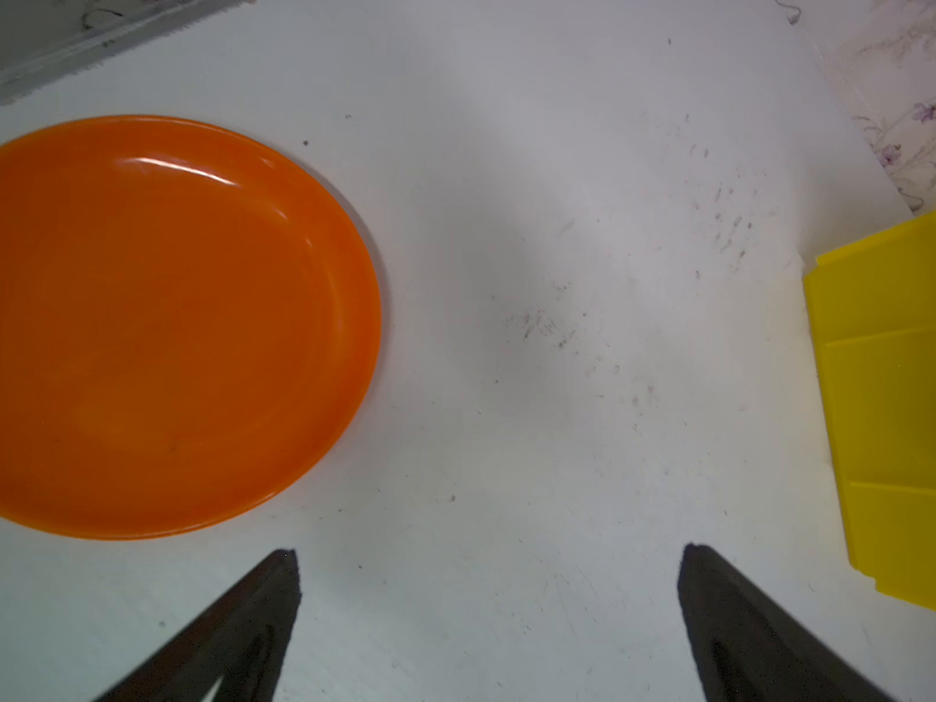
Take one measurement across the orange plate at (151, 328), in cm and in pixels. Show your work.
Actual size ≈ 14.9 cm
Opposite edges: (160, 116), (160, 537)
Size in the image = 537 - 116 = 421 px
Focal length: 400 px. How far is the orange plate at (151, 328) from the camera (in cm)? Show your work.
Distance = focal length * actual size / size in the image = 400 * 14.9 / 421 = 14.2 cm
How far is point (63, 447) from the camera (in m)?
0.13
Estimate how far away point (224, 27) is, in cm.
19.1
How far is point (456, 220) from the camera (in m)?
0.22
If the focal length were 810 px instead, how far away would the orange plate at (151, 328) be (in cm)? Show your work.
Distance = focal length * actual size / size in the image = 810 * 14.9 / 421 = 28.7 cm
